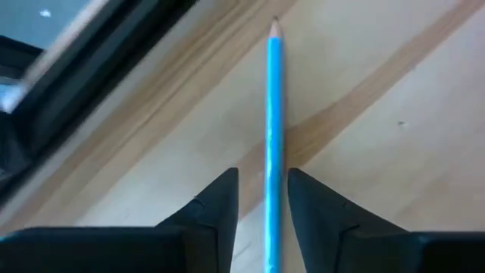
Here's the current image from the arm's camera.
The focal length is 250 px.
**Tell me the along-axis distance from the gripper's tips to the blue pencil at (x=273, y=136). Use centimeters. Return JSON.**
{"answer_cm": 0.9}

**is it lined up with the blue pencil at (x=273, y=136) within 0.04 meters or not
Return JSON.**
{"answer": true}

